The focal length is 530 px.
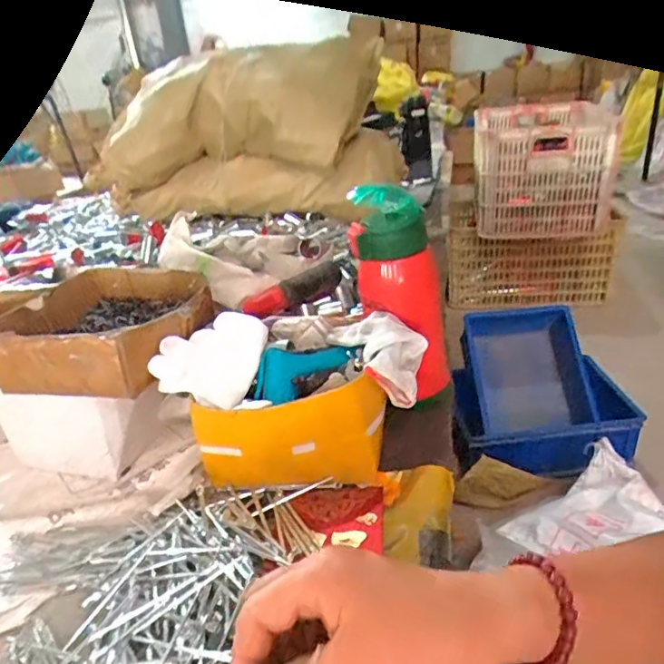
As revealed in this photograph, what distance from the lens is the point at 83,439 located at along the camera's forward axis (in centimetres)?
51.4

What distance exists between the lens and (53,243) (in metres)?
1.138

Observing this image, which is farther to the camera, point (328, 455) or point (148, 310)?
point (148, 310)

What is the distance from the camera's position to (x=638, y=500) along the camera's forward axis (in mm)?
988

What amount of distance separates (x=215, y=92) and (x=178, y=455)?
766 millimetres

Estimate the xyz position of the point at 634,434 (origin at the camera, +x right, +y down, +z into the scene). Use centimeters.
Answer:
(69.0, 23.5, 121.0)

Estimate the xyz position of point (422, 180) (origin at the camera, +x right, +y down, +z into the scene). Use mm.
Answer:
(246, -412, 1449)

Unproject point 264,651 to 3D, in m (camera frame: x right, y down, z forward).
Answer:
(-0.034, 0.162, 0.268)

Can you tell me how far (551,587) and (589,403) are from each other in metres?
1.078

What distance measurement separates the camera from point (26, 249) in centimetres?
110.0

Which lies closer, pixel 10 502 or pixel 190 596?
pixel 190 596

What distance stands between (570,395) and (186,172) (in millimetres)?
1007

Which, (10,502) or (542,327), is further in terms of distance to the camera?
(542,327)

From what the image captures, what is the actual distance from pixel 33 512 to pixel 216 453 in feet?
0.598

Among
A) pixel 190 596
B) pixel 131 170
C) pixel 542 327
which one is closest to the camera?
pixel 190 596

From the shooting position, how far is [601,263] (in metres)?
2.183

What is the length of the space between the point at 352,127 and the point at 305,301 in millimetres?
510

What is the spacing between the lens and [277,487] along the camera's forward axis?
18.28 inches

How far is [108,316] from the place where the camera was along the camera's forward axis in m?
0.581

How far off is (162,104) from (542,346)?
1.022m

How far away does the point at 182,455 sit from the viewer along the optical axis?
51.3 cm

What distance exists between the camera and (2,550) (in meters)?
0.437

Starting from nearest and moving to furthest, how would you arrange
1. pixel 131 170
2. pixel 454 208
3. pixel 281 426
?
pixel 281 426 < pixel 131 170 < pixel 454 208
